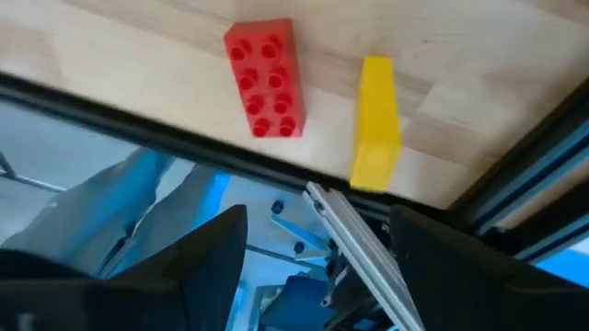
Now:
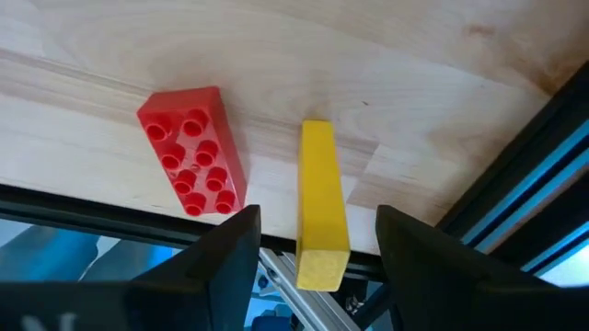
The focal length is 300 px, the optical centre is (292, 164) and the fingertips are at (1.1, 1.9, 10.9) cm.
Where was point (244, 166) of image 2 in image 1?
[305, 98]
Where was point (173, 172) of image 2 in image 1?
[247, 93]
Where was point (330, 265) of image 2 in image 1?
[383, 158]
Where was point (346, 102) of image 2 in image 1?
[408, 39]
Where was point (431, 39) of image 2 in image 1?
out of view
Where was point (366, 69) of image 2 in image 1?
[433, 6]
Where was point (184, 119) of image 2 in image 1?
[263, 43]
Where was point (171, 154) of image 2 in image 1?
[248, 76]
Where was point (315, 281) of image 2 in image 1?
[366, 176]
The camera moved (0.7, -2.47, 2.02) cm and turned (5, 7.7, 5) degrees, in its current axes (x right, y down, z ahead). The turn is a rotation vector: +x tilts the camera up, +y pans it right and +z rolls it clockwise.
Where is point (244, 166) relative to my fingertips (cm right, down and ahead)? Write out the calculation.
Same point in image 1: (305, 98)
Lens distortion: small
Without the rotation = (305, 98) rotated by (-5, -7.7, -5) degrees = (260, 126)
Parallax in y = 126 - 166 = -40 px
Pixels from centre = 126 - 164 = -38 px
Depth = (focal length × move down - pixels from centre × move ahead) / parallax = (300 × (-2.47) - (-38) × 2.02) / (-40) = (-741 - (-76.76)) / (-40) = -664.24 / (-40) = 16.6 cm
Right of the camera = (x - centre x) × depth / focal length = (244 - 292) × 16.6 / 300 = -2.7 cm
Down from the camera = (y - centre y) × depth / focal length = (166 - 164) × 16.6 / 300 = 0.1 cm
From the fingertips = (right, down, depth) - fingertips = (-2.7, 0.1, 16.6) - (1.1, 1.9, 10.9) = (-3.8, -1.8, 5.7) cm
Between the fingers? no
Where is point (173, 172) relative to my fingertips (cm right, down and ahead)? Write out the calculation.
Same point in image 1: (247, 93)
Lens distortion: small
Without the rotation = (247, 93) rotated by (-5, -7.7, -5) degrees = (201, 124)
Parallax in y = 124 - 172 = -48 px
Pixels from centre = 124 - 164 = -40 px
Depth = (focal length × move down - pixels from centre × move ahead) / parallax = (300 × (-2.47) - (-40) × 2.02) / (-48) = (-741 - (-80.8)) / (-48) = -660.2 / (-48) = 13.8 cm
Right of the camera = (x - centre x) × depth / focal length = (173 - 292) × 13.8 / 300 = -5.5 cm
Down from the camera = (y - centre y) × depth / focal length = (172 - 164) × 13.8 / 300 = 0.4 cm
From the fingertips = (right, down, depth) - fingertips = (-5.5, 0.4, 13.8) - (1.1, 1.9, 10.9) = (-6.6, -1.5, 2.9) cm
Between the fingers? no
